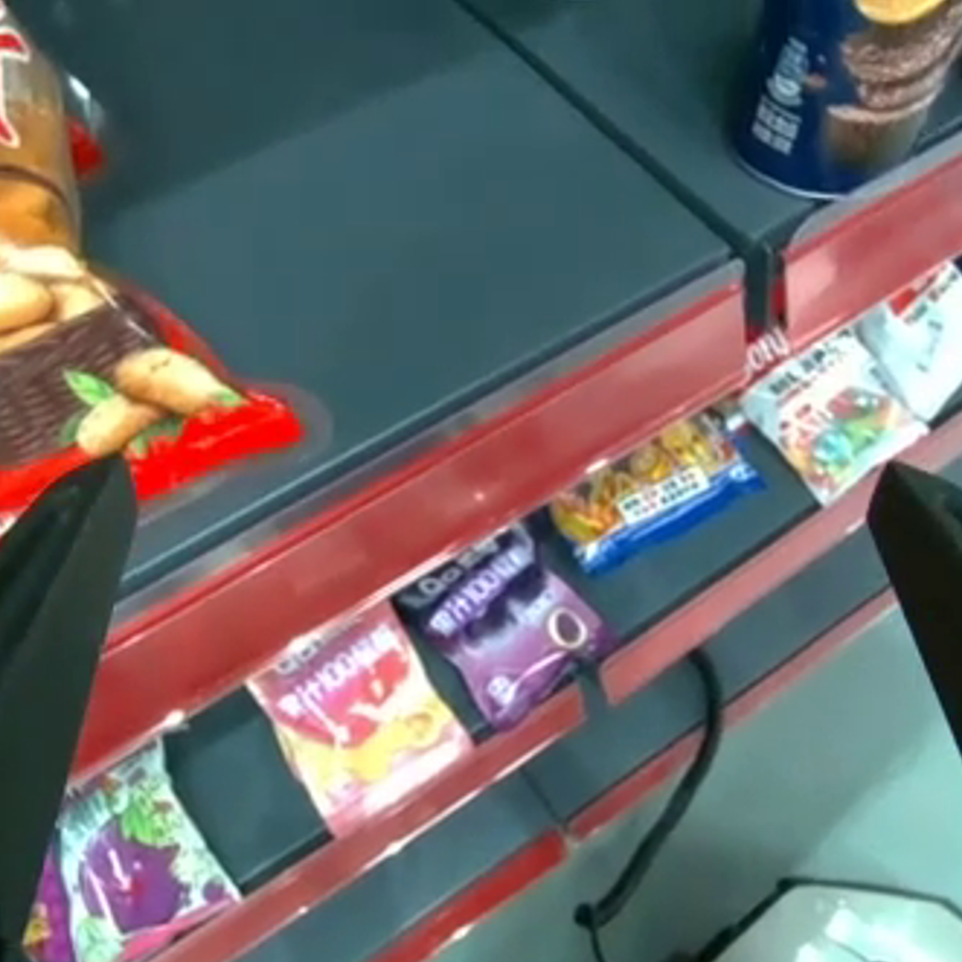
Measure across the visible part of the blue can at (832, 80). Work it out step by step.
Physical size ≈ 6.0 cm
Endpoints: (750, 61), (931, 104)
Size in pixels = √((931 − 750)² + (104 − 61)²) = 186 px
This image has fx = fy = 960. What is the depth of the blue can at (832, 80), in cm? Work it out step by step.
Depth = focal length × physical size ÷ size in pixels = 960 × 6.0 ÷ 186 = 31.0 cm
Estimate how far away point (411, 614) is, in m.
0.699
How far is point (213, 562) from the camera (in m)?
0.265
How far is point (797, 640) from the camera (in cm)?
113.4
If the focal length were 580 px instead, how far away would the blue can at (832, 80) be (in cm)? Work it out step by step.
Depth = focal length × physical size ÷ size in pixels = 580 × 6.0 ÷ 186 = 18.7 cm
